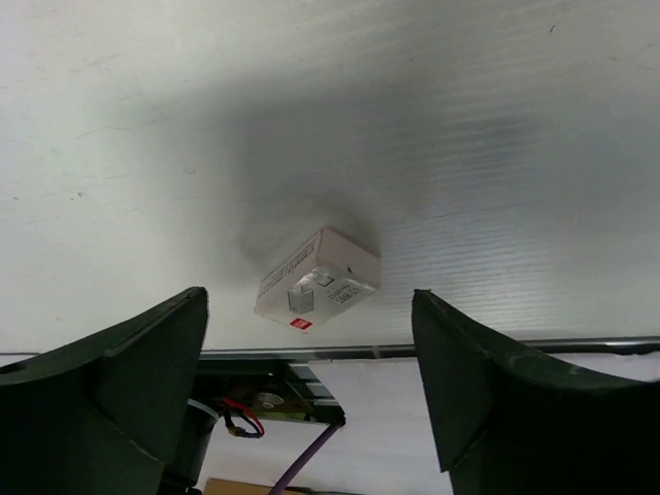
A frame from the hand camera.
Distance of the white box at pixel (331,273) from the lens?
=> 15.7 cm.
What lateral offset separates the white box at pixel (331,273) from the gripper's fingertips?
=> 0.9 cm right.
